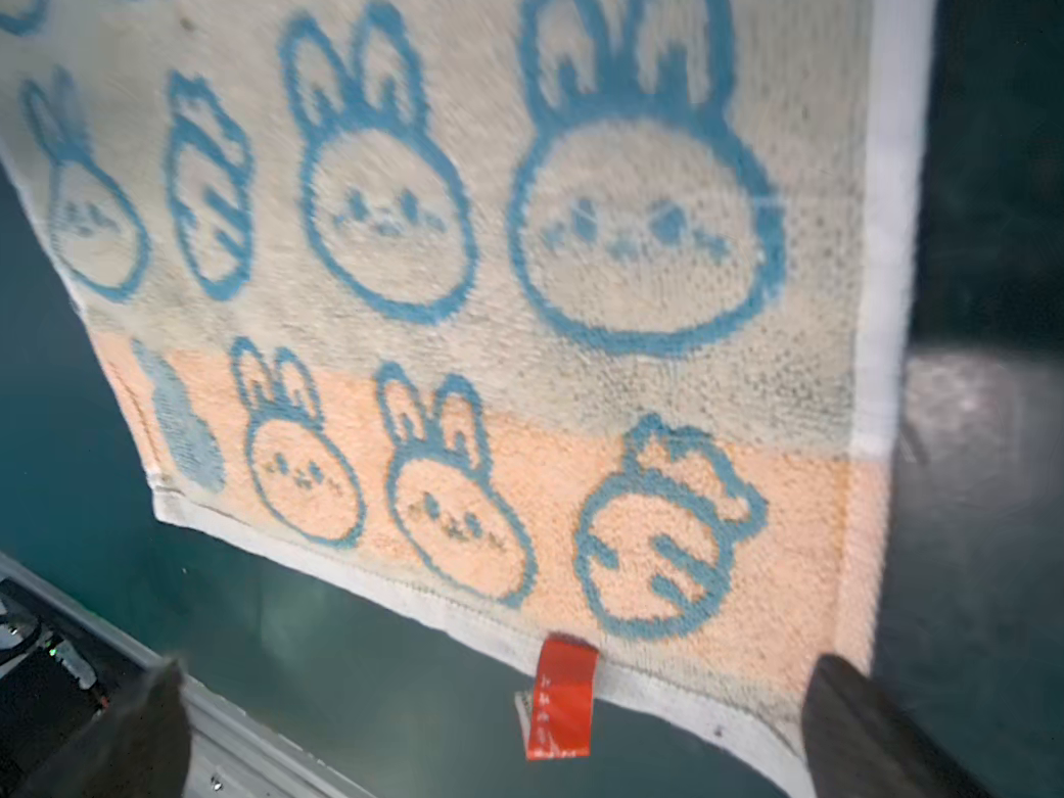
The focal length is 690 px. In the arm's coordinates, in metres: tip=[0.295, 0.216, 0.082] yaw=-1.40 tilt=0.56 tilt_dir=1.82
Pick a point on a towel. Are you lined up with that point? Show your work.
Towel: at (436, 51)
Going straight down, the gripper lands at: (644, 427)
Error right in the picture ≈ -0.048 m
Error up in the picture ≈ 0.067 m
Picture right, in the arm's axes = (cos(yaw), sin(yaw)) = (cos(-1.40), sin(-1.40)) = (0.170, -0.985)
Picture up, in the arm's axes = (-sin(yaw), cos(yaw)) = (0.985, 0.170)
Move = error right × picture right + error up × picture up = -0.048 × (0.170, -0.985) + 0.067 × (0.985, 0.170) = (0.058, 0.059) m
New position = tip + move = (0.295, 0.216) + (0.058, 0.059) = (0.353, 0.275) m
Distance to move = √(0.058² + 0.059²) = 0.083 m
Lined up (within 0.02 m)? 0.083 ≥ 0.02, so no
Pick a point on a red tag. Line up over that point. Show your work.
Red tag: at (552, 710)
Going straight down, the gripper lands at: (644, 427)
Error right in the picture ≈ -0.011 m
Error up in the picture ≈ -0.085 m
Picture right, in the arm's axes = (cos(yaw), sin(yaw)) = (cos(-1.40), sin(-1.40)) = (0.170, -0.985)
Picture up, in the arm's axes = (-sin(yaw), cos(yaw)) = (0.985, 0.170)
Move = error right × picture right + error up × picture up = -0.011 × (0.170, -0.985) + (-0.085) × (0.985, 0.170) = (-0.086, -0.004) m
New position = tip + move = (0.295, 0.216) + (-0.086, -0.004) = (0.209, 0.212) m
Distance to move = √((-0.086)² + (-0.004)²) = 0.086 m
Already lined up (within 0.02 m)? 0.086 ≥ 0.02, so no
